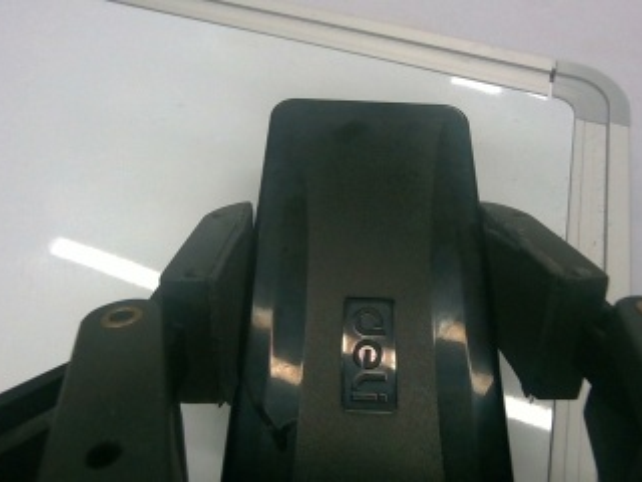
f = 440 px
- which one closer to camera, the surface at (159,195) or the surface at (257,462)? Answer in a sentence.
- Weighing the surface at (159,195) against the surface at (257,462) for camera distance, the nearer is the surface at (257,462).
- The black eraser at (370,280) — depth, in cm? Answer in a sentence.
- From the lens, the black eraser at (370,280) is about 8.3 cm away.
- Compare the depth of the surface at (155,306) and the surface at (622,85); which is closer to the camera? Answer in a sentence.
- For the surface at (155,306) versus the surface at (622,85), closer to the camera is the surface at (155,306).
- I need to know if the surface at (245,310) is closer than 6 cm to the camera.
- No
